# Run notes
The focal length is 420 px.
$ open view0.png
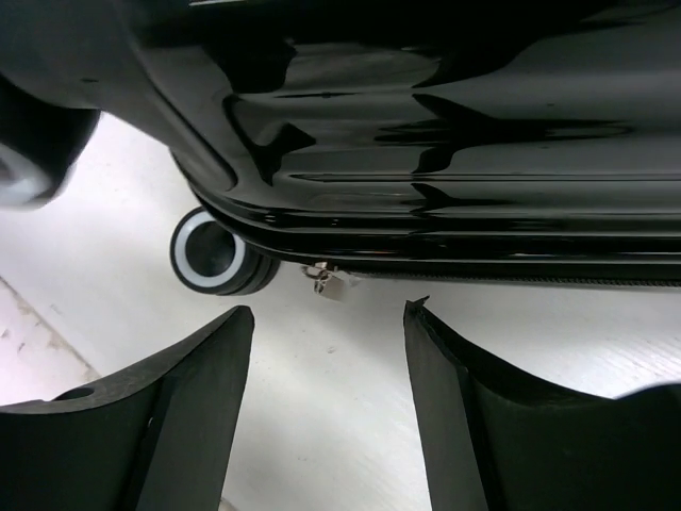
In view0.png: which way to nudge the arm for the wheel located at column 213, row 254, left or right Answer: Left.
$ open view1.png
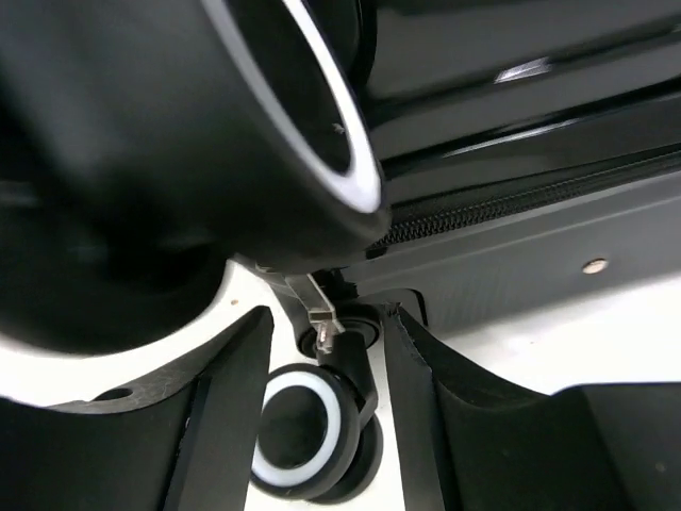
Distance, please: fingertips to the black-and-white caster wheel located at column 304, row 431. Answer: ~0.066 meters.
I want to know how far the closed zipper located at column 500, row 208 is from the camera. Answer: ~0.163 meters.
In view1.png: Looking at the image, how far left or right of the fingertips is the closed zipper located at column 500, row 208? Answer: Right by 0.068 meters.
